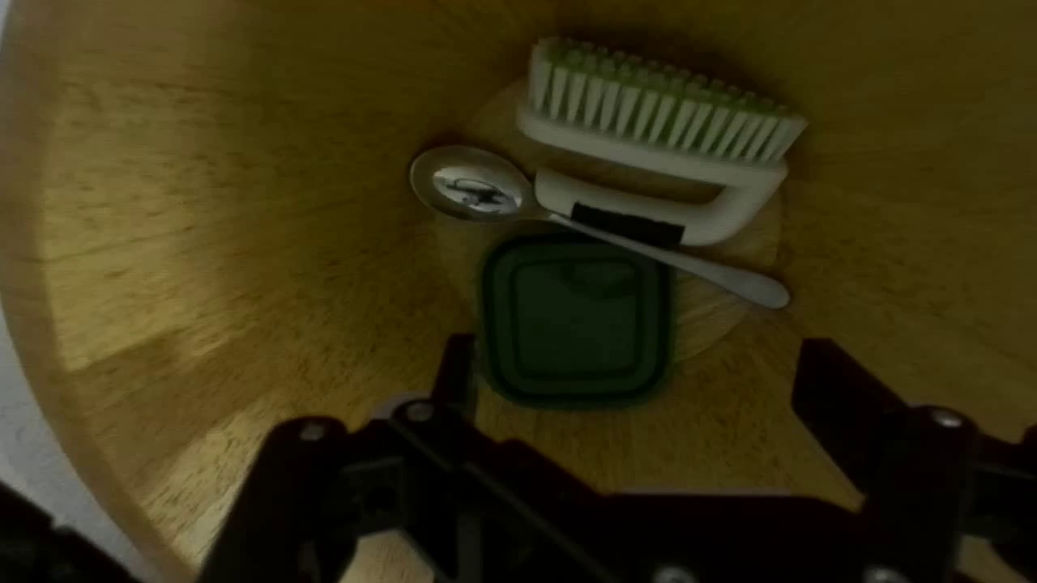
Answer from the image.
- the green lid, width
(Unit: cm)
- 9.0 centimetres
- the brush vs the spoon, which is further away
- The spoon
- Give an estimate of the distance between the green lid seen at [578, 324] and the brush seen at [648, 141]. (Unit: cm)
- 9.3 centimetres
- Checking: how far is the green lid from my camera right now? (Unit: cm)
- 27.8 centimetres
